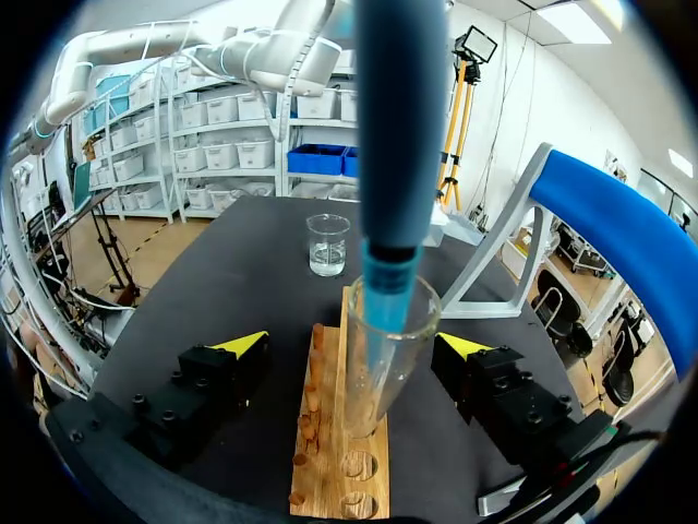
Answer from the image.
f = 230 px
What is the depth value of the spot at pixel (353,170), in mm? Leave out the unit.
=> 1610
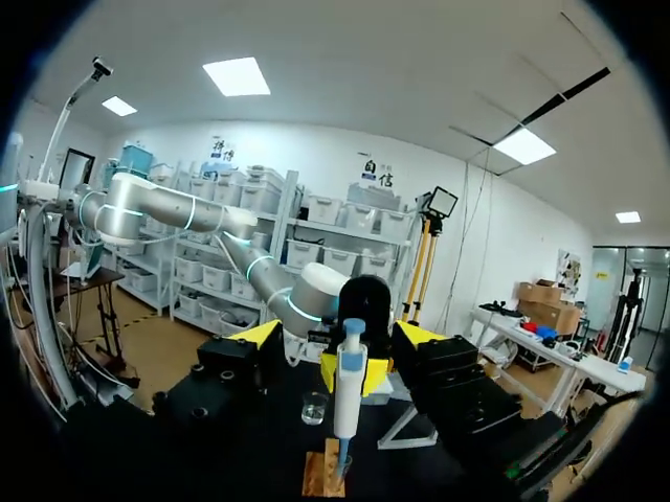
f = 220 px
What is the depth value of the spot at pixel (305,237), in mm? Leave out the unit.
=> 2274
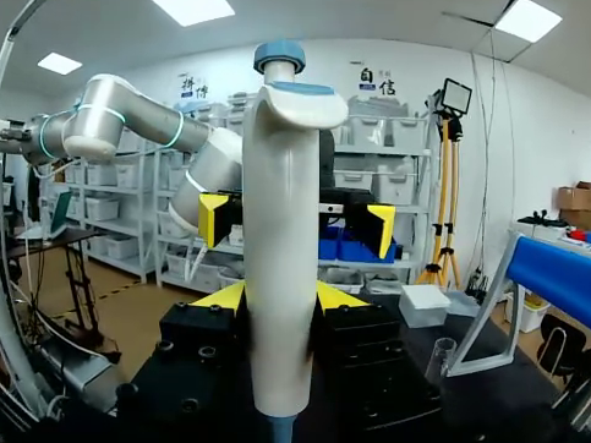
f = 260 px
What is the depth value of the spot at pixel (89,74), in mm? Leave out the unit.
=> 2450
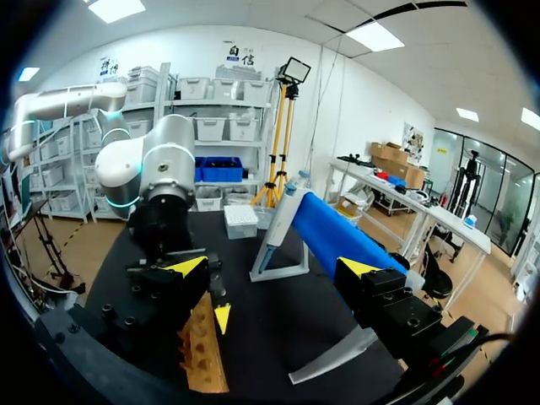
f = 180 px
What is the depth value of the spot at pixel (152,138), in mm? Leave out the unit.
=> 245
